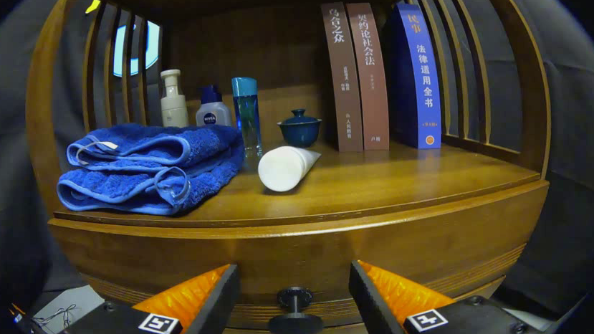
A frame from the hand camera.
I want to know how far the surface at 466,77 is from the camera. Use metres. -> Roughly 0.248 metres
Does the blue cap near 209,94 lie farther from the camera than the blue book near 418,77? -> Yes
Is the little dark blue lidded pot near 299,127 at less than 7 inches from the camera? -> No
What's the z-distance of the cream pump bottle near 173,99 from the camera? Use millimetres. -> Roughly 330 millimetres
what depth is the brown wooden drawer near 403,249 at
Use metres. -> Roughly 0.130 metres
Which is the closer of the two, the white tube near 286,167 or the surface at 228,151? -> The white tube near 286,167
